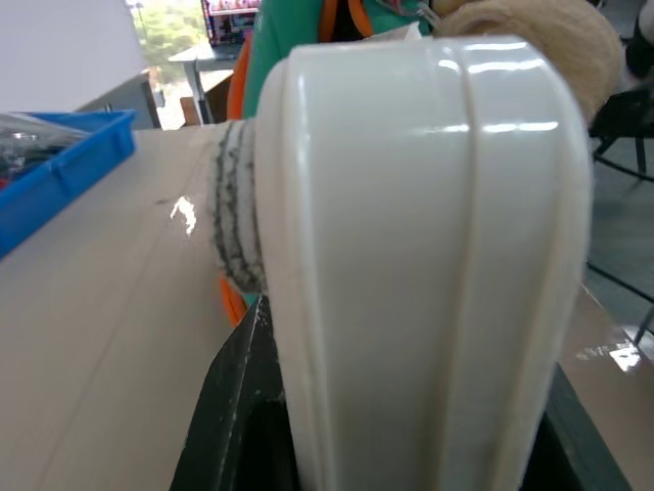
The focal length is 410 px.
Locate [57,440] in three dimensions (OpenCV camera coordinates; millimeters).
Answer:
(-173, 124, 255)

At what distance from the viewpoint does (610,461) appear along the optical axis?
6.0 centimetres

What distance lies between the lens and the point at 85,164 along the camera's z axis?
1.781 feet

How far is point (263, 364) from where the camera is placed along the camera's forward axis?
0.217 feet

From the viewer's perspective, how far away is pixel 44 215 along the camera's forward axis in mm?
480

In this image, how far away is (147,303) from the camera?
359mm

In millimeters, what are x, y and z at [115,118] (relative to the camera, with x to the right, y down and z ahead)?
(-326, -200, 618)

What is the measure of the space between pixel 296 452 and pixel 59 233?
1.695ft

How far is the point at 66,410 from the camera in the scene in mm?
273

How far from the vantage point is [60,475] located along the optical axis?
0.237 meters

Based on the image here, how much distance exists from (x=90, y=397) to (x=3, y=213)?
26.4cm

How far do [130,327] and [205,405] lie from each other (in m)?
0.312

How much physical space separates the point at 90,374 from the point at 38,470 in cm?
6.9

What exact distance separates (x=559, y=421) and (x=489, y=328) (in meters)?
0.021

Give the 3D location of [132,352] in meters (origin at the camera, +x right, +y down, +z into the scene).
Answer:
(-0.152, 0.082, 0.312)

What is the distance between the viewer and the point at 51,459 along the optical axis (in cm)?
24.5

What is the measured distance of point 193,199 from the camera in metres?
0.513
